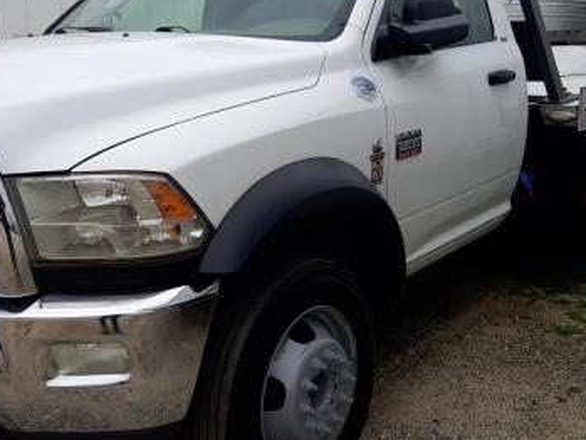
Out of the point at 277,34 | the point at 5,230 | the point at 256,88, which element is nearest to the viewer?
the point at 5,230

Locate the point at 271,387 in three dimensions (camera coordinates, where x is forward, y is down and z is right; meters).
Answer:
(2.76, 0.52, -0.07)

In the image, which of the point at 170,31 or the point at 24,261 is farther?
the point at 170,31

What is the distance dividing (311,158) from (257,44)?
1.94 ft

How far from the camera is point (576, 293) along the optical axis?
510cm

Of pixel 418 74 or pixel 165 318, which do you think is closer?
pixel 165 318

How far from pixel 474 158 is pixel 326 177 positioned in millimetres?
1288

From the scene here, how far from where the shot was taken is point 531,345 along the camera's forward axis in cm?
433

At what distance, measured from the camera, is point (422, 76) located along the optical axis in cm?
351

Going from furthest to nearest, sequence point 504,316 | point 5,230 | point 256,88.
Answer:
point 504,316, point 256,88, point 5,230

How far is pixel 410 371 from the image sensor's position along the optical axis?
4001 mm

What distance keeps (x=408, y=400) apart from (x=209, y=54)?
169cm

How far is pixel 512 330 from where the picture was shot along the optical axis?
14.9 feet

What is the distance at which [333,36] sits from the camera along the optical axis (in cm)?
322

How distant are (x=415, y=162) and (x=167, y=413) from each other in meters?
1.56

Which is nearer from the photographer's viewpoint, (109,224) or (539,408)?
(109,224)

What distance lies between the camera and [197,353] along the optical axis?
2.37m

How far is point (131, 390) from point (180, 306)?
0.82ft

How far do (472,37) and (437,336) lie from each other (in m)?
1.47

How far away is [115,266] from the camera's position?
2.28 meters

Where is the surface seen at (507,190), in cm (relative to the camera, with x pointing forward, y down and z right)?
(442, -15, 106)

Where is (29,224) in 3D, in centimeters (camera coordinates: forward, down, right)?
(224, 1, -68)

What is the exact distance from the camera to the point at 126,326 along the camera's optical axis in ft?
7.30
